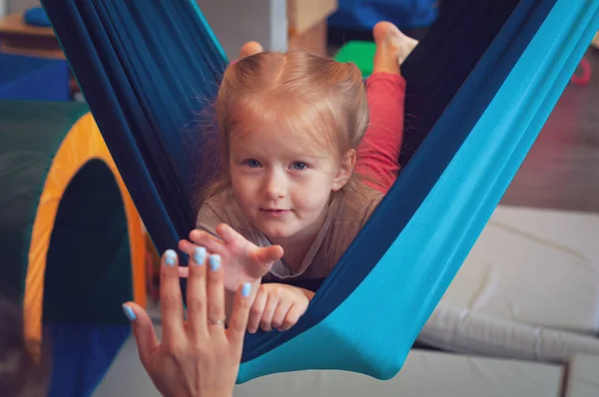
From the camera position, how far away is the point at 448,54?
55.2 inches

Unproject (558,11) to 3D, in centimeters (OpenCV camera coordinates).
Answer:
(39, -28, 111)

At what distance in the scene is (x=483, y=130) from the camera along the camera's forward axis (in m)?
1.02

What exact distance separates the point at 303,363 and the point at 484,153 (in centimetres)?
38

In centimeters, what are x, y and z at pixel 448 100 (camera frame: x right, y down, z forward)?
(27, -18, 133)

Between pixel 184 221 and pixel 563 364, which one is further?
pixel 563 364

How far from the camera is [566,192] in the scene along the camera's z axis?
305 centimetres

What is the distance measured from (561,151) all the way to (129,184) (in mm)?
2819

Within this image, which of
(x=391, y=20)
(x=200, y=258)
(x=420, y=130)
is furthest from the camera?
(x=391, y=20)

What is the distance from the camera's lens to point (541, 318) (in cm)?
190

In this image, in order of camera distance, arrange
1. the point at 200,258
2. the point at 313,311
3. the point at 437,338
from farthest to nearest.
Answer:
the point at 437,338
the point at 313,311
the point at 200,258

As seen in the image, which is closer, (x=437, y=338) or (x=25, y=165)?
(x=25, y=165)

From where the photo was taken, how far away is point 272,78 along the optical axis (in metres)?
1.04

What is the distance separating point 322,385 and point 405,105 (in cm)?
67

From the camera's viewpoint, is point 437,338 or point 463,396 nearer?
point 463,396

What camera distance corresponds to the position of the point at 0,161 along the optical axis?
4.04 ft

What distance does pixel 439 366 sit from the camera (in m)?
1.76

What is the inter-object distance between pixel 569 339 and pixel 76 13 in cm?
141

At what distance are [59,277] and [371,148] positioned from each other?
40.5 inches

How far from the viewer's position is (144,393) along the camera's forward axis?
1659 millimetres

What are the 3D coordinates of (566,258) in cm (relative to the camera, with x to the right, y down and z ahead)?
(76, 17, 211)

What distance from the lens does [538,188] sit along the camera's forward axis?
10.1ft

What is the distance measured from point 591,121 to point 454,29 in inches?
103
